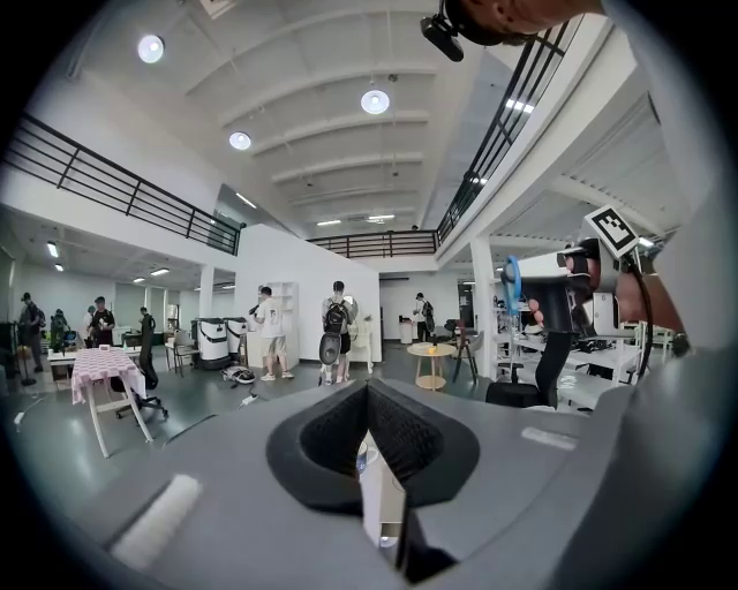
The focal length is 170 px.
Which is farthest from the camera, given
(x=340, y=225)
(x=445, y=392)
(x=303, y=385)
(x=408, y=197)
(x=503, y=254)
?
(x=340, y=225)

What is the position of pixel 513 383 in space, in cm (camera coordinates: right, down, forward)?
(125.4, 78.1, 115.3)

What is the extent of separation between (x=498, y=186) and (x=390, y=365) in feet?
12.027

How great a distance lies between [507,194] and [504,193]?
0.242 ft

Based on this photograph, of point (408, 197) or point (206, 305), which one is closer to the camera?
point (206, 305)

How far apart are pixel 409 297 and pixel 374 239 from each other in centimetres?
230.6

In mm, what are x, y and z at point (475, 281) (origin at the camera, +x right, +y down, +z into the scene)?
(1865, -203, 2767)

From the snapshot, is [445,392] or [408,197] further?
[408,197]

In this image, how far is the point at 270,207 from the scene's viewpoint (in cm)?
569.0

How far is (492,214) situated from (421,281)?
392.3cm

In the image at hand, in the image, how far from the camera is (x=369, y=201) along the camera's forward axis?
7.316 m

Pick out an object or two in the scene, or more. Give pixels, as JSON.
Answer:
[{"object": "blue scissors", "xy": [509, 285]}]

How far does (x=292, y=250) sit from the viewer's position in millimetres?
4026

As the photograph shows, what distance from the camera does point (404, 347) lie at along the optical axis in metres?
5.276

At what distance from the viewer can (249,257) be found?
13.484 ft

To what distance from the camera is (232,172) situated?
12.229 ft

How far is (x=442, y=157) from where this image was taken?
11.875 feet

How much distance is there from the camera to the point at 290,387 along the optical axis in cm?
242.9
